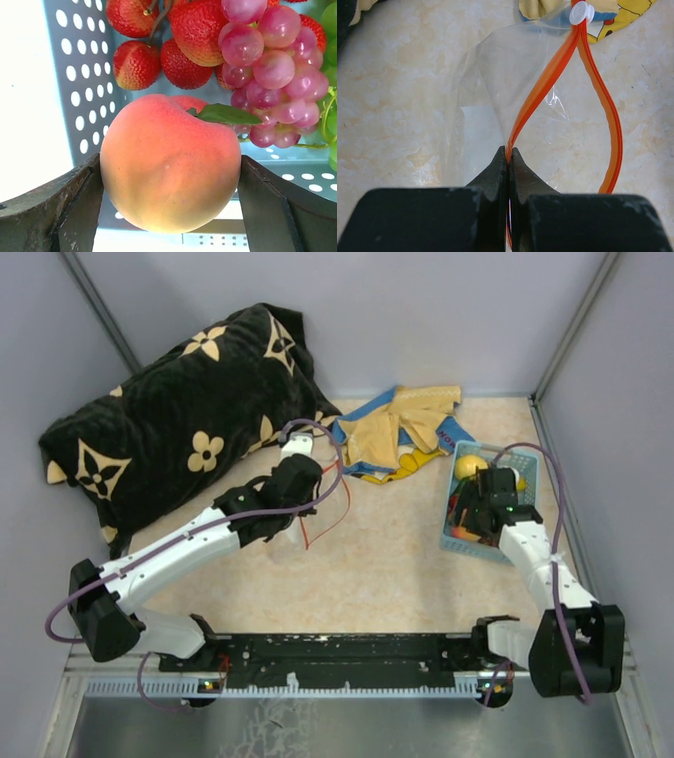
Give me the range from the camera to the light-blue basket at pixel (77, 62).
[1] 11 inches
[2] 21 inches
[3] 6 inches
[3]
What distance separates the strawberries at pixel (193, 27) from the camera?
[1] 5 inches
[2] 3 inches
[1]
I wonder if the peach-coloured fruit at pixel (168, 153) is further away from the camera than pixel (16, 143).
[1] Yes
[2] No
[2]
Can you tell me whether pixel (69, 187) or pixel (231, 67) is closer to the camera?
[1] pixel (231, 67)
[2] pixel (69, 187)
[2]
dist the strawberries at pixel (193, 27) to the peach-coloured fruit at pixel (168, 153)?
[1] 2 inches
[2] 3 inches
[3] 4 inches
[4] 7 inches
[2]
